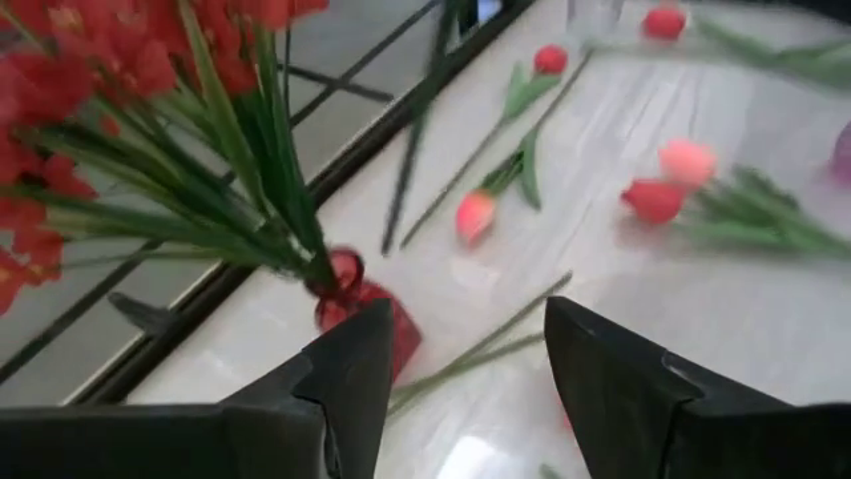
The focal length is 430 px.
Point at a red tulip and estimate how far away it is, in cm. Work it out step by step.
Location: (654, 197)
Edge pixels: (629, 187), (678, 212)
Size in the image = √((678 − 629)² + (212 − 187)²) = 55 px
Real size ≈ 4.2 cm
Distance from the camera = focal length × real size ÷ size in the image = 430 × 4.2 ÷ 55 = 32.8 cm
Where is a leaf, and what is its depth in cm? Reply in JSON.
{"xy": [541, 81], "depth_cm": 50.1}
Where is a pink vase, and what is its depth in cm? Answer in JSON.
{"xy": [343, 301], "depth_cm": 25.1}
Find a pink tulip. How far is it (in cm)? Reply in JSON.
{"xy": [686, 159], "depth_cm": 36.6}
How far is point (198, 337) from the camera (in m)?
0.375
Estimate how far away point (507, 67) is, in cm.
54.3
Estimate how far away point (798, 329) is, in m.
0.297
